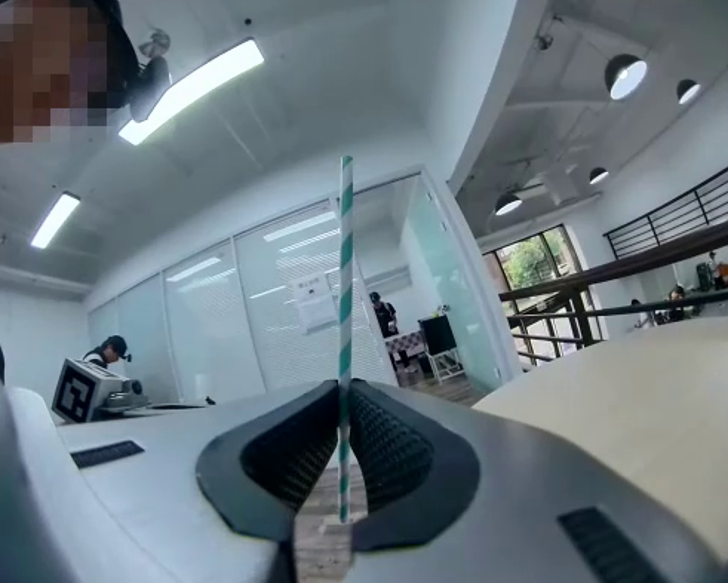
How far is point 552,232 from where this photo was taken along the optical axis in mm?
4805

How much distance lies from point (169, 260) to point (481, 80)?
10.514 ft

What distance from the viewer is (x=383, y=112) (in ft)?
6.334

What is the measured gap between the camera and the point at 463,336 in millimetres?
2325

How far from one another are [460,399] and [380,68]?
3.605m

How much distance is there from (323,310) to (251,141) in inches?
80.52

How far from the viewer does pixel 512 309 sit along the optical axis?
197.35 inches

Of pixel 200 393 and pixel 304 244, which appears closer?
pixel 200 393

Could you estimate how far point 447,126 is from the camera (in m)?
1.486

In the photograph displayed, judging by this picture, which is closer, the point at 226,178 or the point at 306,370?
the point at 306,370

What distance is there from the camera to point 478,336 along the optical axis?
196.3 centimetres

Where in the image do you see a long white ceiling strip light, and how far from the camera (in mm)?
(193, 83), 811 mm

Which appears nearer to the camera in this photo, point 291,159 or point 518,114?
point 291,159

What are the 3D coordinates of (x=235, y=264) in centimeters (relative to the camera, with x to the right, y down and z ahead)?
(-121.6, -23.3, 191.1)

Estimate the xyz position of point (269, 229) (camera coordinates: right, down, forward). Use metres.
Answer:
(-0.885, -0.571, 1.925)

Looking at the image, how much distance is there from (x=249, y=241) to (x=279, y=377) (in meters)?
1.271

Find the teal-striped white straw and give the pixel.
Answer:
(344,327)

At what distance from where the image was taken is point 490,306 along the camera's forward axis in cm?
173.1

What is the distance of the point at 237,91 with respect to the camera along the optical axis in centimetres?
142.6
